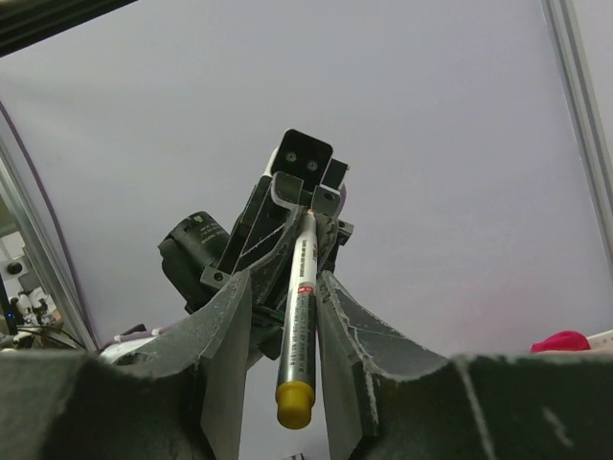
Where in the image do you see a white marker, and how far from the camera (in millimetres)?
(299, 316), 128 mm
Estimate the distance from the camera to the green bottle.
No green bottle in this image.
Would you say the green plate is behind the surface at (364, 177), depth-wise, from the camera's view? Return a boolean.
Not in frame.
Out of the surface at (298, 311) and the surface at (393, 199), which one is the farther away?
The surface at (393, 199).
